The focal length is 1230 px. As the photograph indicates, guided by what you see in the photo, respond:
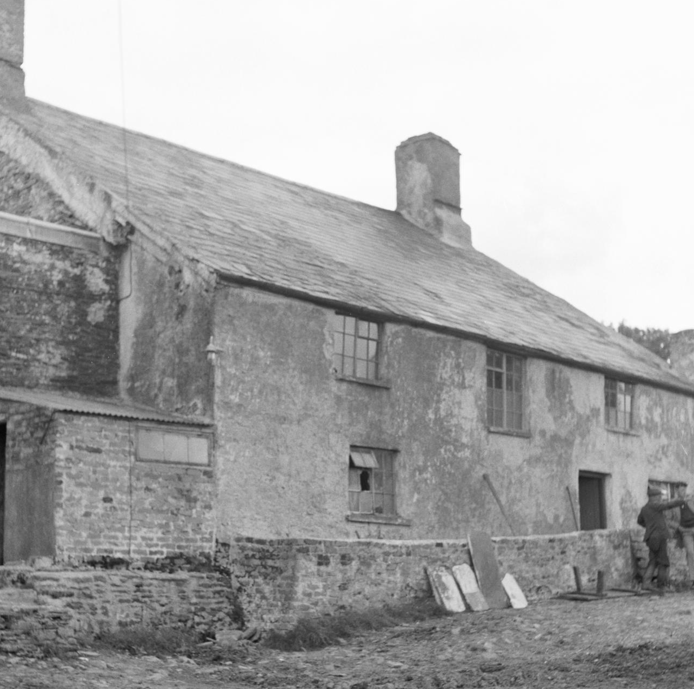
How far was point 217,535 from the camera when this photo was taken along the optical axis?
53.5 feet

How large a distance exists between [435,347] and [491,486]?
2.64 metres

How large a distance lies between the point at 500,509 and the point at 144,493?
25.7 ft

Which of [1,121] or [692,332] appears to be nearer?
[1,121]

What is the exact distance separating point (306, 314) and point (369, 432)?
85.7 inches

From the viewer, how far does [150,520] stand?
15.4m

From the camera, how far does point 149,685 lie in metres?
12.3

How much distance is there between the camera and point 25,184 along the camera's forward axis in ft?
65.5

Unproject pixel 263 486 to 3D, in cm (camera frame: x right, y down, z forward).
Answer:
(-119, 202, 1742)

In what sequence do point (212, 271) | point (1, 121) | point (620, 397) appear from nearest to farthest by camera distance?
point (212, 271), point (1, 121), point (620, 397)

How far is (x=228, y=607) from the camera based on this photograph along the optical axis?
15.5 metres

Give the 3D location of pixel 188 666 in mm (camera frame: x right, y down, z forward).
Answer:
(-1775, 3616, 13633)

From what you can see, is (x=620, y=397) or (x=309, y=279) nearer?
(x=309, y=279)

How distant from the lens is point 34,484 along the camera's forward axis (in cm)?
1507

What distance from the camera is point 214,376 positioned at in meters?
17.0

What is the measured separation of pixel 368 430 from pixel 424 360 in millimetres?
1840

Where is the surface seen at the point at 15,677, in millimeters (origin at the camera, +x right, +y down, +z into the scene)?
(-3251, 3268, 11882)

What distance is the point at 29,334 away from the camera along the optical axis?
1793cm

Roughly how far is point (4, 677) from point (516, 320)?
46.6 feet

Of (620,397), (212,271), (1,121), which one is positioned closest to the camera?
(212,271)

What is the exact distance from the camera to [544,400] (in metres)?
22.7

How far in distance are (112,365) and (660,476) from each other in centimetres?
1241

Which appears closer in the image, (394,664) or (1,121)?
(394,664)
